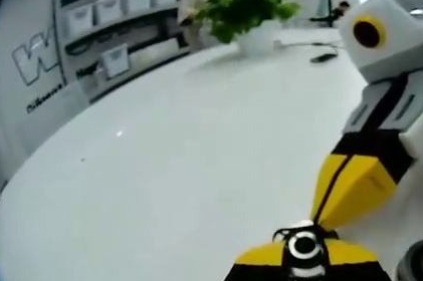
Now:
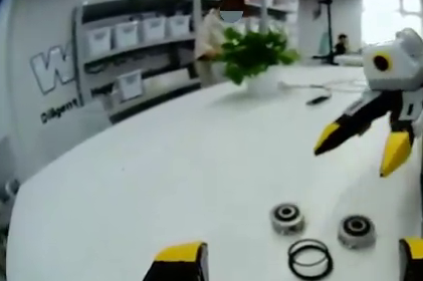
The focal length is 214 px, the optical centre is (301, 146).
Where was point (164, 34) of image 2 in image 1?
[149, 4]
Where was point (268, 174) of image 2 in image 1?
[265, 159]
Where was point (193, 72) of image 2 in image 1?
[182, 41]
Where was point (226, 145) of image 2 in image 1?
[206, 115]
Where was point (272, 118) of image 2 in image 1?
[268, 79]
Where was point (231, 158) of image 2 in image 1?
[211, 134]
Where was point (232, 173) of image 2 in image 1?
[210, 158]
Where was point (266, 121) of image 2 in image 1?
[261, 83]
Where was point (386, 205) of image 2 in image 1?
out of view
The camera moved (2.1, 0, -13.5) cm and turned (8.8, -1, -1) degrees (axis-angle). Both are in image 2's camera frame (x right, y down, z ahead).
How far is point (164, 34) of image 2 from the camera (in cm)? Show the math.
Same point in image 1: (149, 4)
Lens distortion: too large to triangulate
Depth ~ 171.0 cm
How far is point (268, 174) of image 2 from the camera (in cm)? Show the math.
Same point in image 1: (265, 159)
Lens distortion: small
Without the rotation = (265, 159) rotated by (-8.8, 1, 1) degrees = (268, 192)
Shift in y = 192 - 174 = 18 px
Pixels from centre = 192 - 146 = 46 px
Depth = (focal length * move down - pixels from centre * move ahead) / shift = (214 * 0 - 46 * (-13.5)) / 18 = (0 - (-621)) / 18 = 621 / 18 = 34.5 cm
